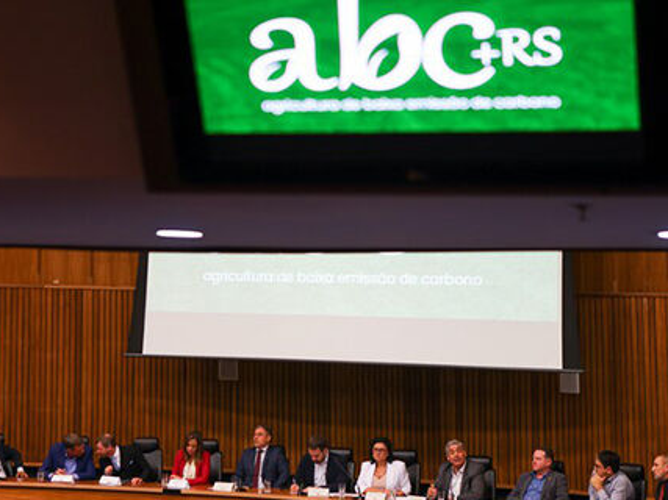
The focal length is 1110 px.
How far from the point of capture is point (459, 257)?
8.94 metres

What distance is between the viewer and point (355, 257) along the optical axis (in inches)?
360

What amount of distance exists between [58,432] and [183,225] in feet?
26.3

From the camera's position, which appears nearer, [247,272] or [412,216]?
[412,216]

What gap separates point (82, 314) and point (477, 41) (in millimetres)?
9024

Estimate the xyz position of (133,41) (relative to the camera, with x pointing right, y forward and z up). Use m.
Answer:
(-0.31, 1.69, 0.32)

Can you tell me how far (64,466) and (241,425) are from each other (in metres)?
2.21

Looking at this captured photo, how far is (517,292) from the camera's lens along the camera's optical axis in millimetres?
8748

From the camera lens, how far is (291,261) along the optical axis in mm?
9255

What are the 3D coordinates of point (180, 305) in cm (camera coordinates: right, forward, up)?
(-132, 953, -48)

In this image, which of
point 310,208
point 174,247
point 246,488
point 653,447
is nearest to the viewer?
point 310,208

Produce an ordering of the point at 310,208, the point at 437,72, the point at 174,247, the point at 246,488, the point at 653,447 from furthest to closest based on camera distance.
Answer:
the point at 653,447
the point at 246,488
the point at 174,247
the point at 310,208
the point at 437,72

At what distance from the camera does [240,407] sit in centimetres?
1010

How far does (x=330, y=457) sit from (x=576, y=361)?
207cm

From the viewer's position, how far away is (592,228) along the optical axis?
8.15ft

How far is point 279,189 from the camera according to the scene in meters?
1.77

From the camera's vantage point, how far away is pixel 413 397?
9.82 metres

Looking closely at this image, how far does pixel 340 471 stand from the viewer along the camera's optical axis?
311 inches

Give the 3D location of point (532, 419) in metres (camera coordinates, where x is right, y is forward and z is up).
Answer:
(1.70, 9.48, -1.45)

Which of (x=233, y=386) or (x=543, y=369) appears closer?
(x=543, y=369)

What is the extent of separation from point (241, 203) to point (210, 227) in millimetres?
626

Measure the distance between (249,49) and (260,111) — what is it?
10 cm

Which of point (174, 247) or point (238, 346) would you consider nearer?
point (174, 247)
